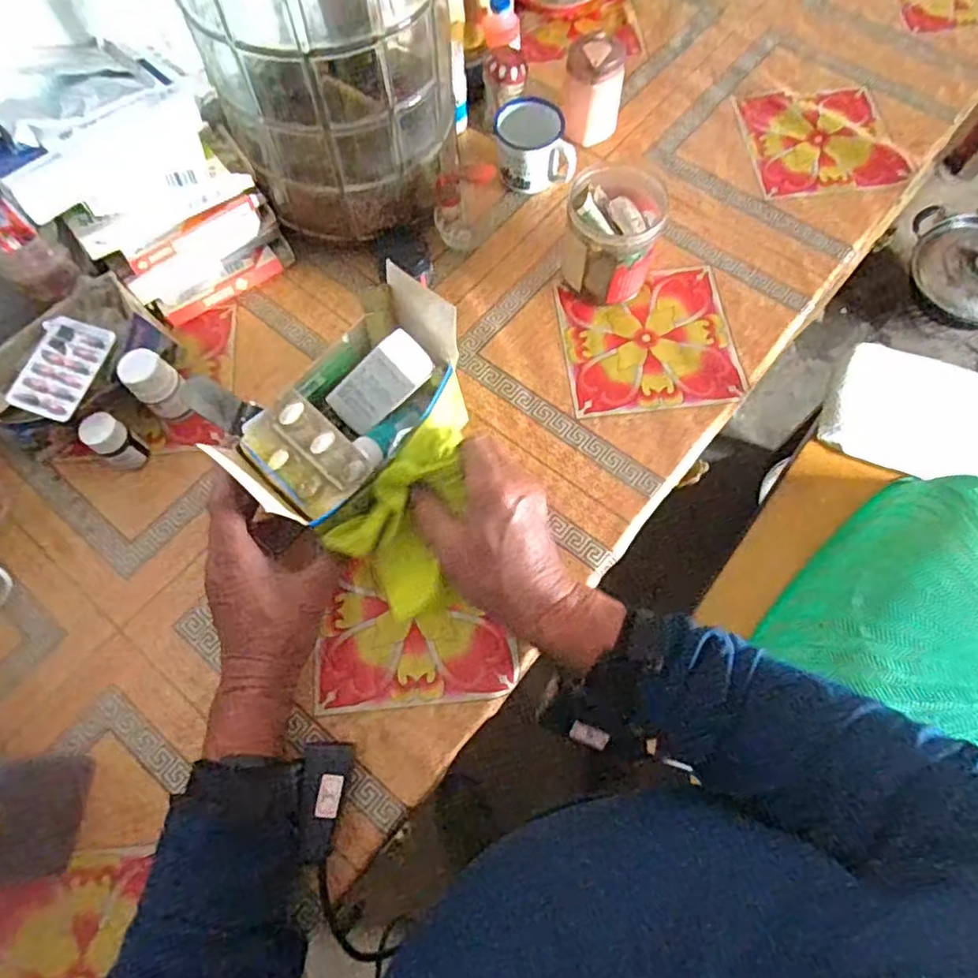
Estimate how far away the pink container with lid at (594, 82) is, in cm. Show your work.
Opposite edges: (598, 32), (588, 148)
Physical size ~ 11.8 cm
Size in pixels = sqrt((598 - 588)**2 + (148 - 32)**2) = 116 px
Focal length ~ 620 px
Depth = focal length * physical size / size in pixels = 620 * 11.8 / 116 = 63.1 cm
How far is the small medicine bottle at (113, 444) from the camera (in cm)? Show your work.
Opposite edges: (82, 419), (144, 465)
Physical size ~ 6.5 cm
Size in pixels = sqrt((144 - 82)**2 + (465 - 419)**2) = 77 px
Depth = focal length * physical size / size in pixels = 620 * 6.5 / 77 = 52.3 cm
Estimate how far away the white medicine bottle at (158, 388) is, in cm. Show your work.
Opposite edges: (125, 354), (189, 415)
Physical size ~ 7.5 cm
Size in pixels = sqrt((189 - 125)**2 + (415 - 354)**2) = 88 px
Depth = focal length * physical size / size in pixels = 620 * 7.5 / 88 = 52.8 cm
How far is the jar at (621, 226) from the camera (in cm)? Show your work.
Opposite edges: (615, 165), (615, 304)
Physical size ~ 12.7 cm
Size in pixels = 304 - 165 = 139 px
Depth = focal length * physical size / size in pixels = 620 * 12.7 / 139 = 56.6 cm
